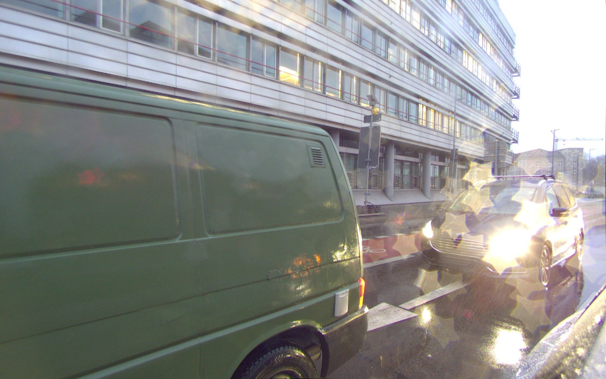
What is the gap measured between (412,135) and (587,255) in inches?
617

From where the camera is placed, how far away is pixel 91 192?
1037 mm

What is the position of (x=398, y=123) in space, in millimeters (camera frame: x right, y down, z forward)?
(6570, -3923, 20627)

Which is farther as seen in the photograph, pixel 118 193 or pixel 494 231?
pixel 494 231

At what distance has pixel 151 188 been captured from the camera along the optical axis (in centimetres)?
120

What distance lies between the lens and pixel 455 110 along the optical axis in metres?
27.8

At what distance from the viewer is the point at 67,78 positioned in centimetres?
118

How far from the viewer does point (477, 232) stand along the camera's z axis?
4817 millimetres

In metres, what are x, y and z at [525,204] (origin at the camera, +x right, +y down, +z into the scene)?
(4.55, 0.36, 6.28)

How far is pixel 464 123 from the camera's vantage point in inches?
1150

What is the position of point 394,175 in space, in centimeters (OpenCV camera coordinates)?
(646, -66, 2128)

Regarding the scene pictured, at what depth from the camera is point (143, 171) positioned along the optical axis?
3.87 feet

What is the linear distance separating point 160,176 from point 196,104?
0.45 meters

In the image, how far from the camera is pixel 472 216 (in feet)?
17.4

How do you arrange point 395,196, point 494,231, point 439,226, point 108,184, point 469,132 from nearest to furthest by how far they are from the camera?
point 108,184 < point 494,231 < point 439,226 < point 395,196 < point 469,132

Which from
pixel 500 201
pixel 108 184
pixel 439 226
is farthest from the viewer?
pixel 500 201

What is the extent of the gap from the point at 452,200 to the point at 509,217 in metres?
1.26

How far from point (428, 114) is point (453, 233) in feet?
70.2

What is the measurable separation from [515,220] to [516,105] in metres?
48.5

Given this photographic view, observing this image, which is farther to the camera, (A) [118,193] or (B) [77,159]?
(A) [118,193]

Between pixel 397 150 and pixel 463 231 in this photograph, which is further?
pixel 397 150

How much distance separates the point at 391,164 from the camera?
21.2 metres

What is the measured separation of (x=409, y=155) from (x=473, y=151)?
11237 mm
